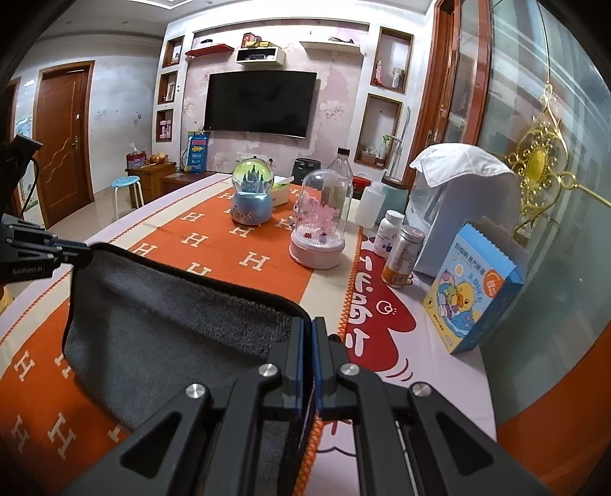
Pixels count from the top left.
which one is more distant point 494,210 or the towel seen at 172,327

point 494,210

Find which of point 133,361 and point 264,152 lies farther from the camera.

point 264,152

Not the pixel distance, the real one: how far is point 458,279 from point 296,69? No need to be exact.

approximately 2163 millimeters

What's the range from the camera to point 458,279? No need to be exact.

approximately 307 millimeters

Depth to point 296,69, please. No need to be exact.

approximately 1547 millimeters

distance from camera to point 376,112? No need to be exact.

approximately 1603 millimeters

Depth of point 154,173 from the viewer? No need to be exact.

approximately 1874 millimeters

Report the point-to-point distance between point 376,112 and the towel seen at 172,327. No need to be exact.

approximately 2060 millimeters

